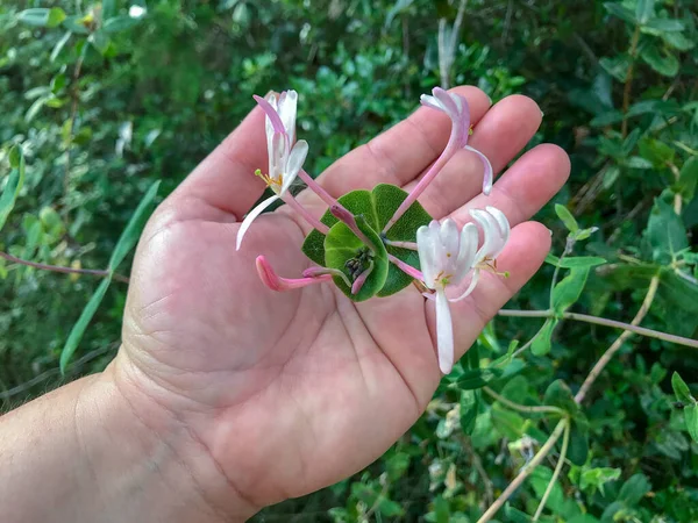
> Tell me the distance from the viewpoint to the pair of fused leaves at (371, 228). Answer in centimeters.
32.0 centimeters
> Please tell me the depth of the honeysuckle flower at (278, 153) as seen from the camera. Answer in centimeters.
31.2 centimeters
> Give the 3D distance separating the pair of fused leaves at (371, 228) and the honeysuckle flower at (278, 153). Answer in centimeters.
3.9 centimeters
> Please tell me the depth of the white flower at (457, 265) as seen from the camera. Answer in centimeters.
30.2 centimeters
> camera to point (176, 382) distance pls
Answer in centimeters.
35.4 centimeters
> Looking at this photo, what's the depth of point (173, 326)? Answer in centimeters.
35.0 centimeters
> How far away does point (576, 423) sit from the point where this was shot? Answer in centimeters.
37.3 centimeters
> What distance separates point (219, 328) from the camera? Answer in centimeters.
35.0 centimeters
